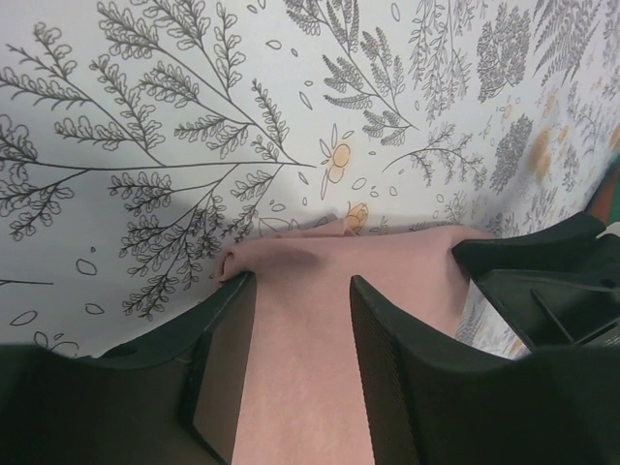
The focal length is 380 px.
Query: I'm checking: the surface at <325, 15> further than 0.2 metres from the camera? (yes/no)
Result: no
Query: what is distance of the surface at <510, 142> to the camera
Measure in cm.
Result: Depth: 28.3 centimetres.
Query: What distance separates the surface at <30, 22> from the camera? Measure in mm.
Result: Roughly 83 millimetres from the viewpoint.
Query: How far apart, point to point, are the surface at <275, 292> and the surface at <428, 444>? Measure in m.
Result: approx 0.108 metres
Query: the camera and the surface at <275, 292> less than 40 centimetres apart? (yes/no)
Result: yes
